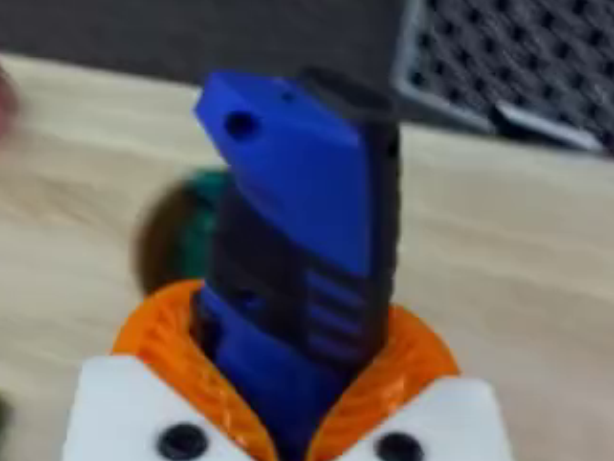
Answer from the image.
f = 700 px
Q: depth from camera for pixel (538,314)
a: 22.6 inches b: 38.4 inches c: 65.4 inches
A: a
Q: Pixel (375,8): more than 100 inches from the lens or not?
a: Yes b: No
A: b
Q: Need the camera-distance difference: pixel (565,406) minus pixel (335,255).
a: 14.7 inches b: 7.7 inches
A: a
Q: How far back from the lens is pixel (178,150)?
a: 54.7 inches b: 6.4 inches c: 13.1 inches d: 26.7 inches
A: d
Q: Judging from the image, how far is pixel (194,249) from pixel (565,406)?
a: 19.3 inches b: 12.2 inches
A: b
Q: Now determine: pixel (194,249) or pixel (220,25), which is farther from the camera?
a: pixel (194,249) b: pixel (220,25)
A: b
